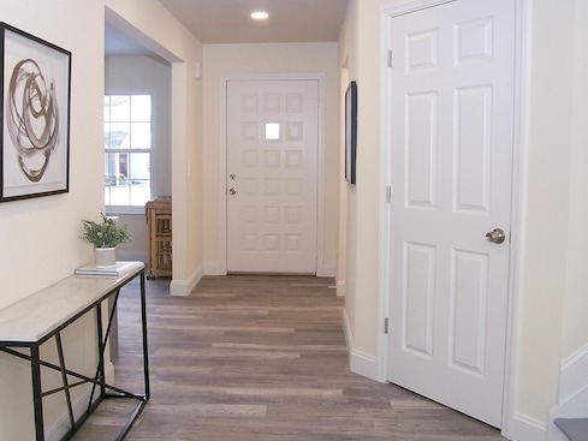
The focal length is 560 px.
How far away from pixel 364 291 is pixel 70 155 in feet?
5.91

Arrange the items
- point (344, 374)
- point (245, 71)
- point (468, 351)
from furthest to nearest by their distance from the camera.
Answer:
point (245, 71) > point (344, 374) > point (468, 351)

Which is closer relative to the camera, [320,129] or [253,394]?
[253,394]

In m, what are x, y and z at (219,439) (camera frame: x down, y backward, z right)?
(1.01, -2.61, -0.35)

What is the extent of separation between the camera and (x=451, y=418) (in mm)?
2840

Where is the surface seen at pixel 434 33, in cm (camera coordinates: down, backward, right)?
(-95, -285, 71)

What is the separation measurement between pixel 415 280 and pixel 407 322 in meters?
0.25

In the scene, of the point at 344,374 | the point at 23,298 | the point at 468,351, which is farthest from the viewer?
the point at 344,374

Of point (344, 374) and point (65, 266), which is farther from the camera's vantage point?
point (344, 374)

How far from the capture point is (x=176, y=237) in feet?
17.4

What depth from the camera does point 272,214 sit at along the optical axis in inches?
241

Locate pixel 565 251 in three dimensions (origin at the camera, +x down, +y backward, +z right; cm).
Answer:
(13, -240, 114)

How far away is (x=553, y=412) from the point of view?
246 cm

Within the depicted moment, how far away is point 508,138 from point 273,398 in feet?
5.85

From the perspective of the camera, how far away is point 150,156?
21.6 ft

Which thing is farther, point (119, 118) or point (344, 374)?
point (119, 118)

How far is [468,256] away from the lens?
2.78 metres

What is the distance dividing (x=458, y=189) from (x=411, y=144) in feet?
1.24

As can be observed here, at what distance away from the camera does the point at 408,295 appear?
3.11 metres

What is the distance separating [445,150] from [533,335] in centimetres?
96

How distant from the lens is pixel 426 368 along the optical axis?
3051mm

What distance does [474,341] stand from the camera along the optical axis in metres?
2.79

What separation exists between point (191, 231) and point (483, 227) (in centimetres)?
342
